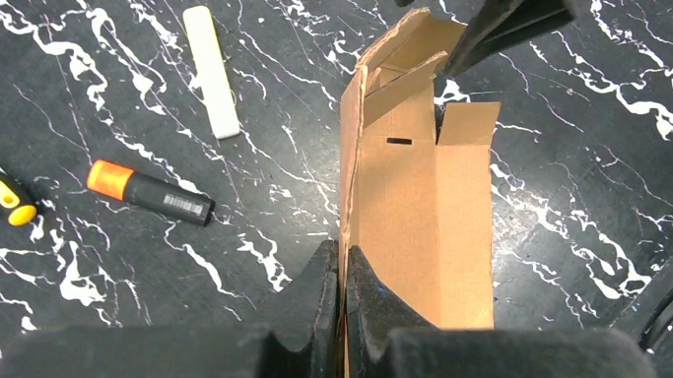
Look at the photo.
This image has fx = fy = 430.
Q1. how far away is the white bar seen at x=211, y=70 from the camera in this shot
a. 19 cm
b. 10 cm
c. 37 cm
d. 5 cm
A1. c

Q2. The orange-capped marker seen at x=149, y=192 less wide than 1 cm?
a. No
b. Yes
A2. a

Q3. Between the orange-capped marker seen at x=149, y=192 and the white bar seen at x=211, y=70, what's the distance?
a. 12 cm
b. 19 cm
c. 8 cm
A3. a

